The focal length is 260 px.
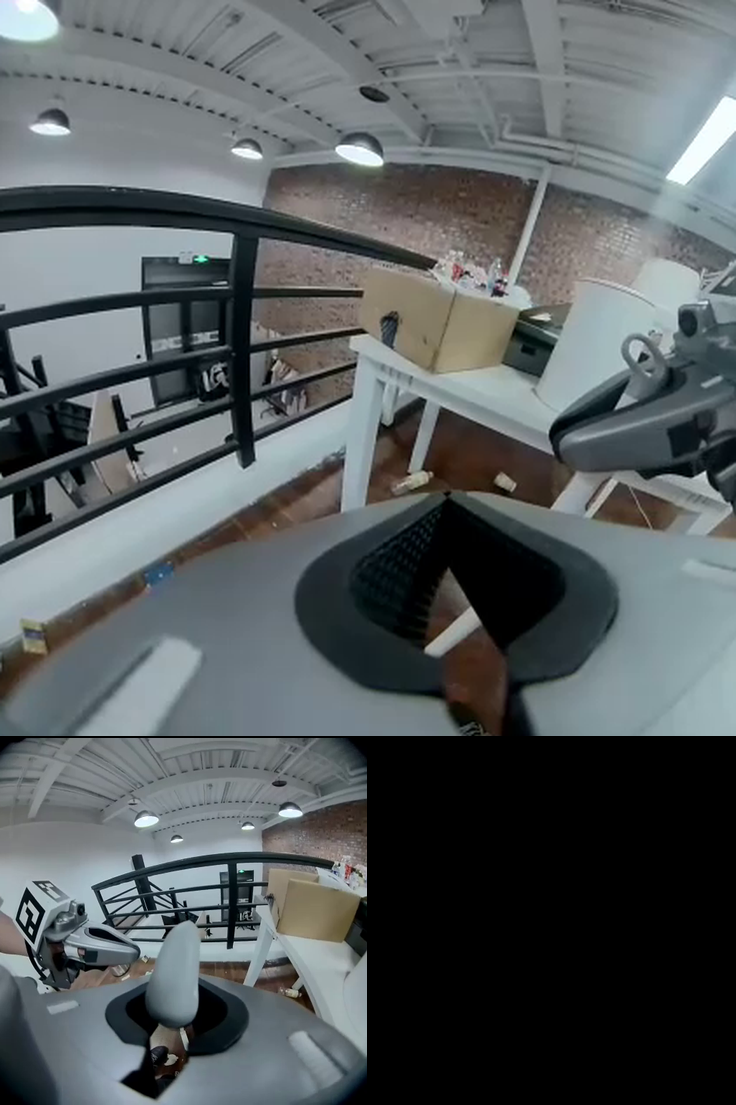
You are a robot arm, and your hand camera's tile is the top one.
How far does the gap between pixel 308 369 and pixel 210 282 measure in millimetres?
2885

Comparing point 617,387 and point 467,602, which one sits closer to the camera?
point 617,387

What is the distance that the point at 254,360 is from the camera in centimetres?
616.9

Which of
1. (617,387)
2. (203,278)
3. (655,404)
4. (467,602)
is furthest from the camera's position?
(203,278)

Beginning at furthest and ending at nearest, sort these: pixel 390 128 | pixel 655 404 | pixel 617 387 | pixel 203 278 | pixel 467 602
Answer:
pixel 203 278 > pixel 390 128 > pixel 467 602 > pixel 617 387 > pixel 655 404

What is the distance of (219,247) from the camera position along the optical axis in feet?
17.189

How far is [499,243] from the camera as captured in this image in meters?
2.770

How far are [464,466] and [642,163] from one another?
12.380ft

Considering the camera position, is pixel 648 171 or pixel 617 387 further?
pixel 648 171

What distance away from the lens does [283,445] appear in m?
1.118

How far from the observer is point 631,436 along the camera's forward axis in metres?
0.085

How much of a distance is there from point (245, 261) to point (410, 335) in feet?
1.821

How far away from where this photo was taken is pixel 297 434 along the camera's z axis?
117.6cm

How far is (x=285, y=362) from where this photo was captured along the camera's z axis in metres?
5.782

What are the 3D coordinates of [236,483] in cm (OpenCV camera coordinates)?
(-50.3, 42.0, 94.2)

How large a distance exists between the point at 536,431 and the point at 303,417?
99.4 cm

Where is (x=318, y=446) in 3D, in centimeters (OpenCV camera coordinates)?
(-23.4, 36.1, 122.6)

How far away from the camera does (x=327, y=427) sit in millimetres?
1277

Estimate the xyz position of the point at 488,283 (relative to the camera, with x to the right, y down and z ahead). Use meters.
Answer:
(0.555, -0.406, 1.121)

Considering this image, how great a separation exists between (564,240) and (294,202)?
4783mm

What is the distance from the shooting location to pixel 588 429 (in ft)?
0.355

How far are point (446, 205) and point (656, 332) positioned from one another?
3561mm

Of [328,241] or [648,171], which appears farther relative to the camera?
[648,171]
